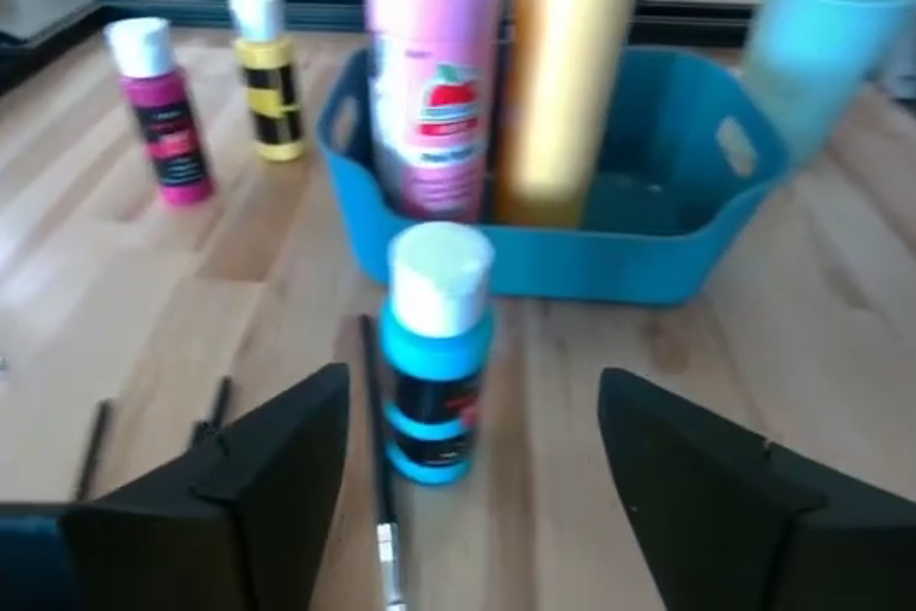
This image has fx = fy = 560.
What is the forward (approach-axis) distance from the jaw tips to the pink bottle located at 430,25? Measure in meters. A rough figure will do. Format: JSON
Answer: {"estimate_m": 0.12}
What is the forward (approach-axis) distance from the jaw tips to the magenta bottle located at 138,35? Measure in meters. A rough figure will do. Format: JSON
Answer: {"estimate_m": 0.21}
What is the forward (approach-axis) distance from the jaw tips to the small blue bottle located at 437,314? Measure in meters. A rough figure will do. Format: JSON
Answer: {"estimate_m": 0.04}
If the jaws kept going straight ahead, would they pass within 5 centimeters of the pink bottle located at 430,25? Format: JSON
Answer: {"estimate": false}
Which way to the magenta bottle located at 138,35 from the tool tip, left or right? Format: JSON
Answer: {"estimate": "left"}
